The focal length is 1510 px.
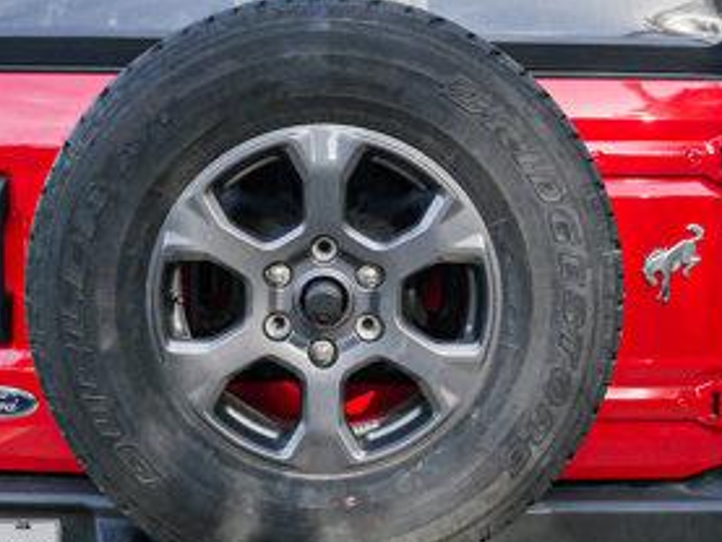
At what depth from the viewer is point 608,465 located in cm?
278

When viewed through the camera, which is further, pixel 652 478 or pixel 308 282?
pixel 652 478

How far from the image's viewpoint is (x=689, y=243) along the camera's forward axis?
8.97 ft

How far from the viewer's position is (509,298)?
2.39 m

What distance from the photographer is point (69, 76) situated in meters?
2.70

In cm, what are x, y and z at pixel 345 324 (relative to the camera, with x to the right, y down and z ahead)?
(-2, 8, 239)

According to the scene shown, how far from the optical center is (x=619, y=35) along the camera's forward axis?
9.21ft

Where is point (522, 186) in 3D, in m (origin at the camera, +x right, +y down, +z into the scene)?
(0.25, -0.13, 2.38)

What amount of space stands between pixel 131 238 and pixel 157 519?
1.48 feet

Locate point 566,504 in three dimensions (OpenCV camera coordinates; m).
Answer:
(0.36, 0.41, 2.68)

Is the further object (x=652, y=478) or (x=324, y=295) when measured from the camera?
(x=652, y=478)

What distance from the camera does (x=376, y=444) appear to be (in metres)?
2.44

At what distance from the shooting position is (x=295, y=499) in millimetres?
2382

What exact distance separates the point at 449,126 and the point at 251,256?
37cm

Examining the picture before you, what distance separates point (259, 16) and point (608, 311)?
0.72 metres

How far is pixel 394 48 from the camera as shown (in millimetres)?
2360

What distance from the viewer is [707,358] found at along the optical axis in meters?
2.79

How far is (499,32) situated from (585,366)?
0.71 m

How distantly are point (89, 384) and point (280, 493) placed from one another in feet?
1.13

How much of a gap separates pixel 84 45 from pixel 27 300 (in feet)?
1.84

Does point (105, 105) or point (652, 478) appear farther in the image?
point (652, 478)
